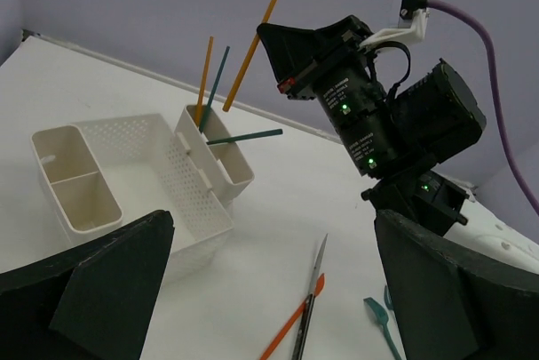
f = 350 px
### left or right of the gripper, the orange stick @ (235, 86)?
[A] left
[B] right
[A] left

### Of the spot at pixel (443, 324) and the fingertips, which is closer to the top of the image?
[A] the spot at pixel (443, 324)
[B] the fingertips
[B] the fingertips

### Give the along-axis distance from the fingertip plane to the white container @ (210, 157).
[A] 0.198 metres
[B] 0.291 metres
[A] 0.198 metres

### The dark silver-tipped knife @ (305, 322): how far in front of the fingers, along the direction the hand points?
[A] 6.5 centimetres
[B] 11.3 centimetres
[A] 6.5 centimetres

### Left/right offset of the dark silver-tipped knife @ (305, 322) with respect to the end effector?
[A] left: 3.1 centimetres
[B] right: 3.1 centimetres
[B] right: 3.1 centimetres

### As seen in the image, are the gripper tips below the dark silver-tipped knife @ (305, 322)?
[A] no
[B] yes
[A] no

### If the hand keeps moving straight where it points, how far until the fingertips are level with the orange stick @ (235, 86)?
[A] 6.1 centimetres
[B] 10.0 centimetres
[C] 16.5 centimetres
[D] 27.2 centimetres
[D] 27.2 centimetres

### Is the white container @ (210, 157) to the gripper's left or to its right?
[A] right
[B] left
[B] left

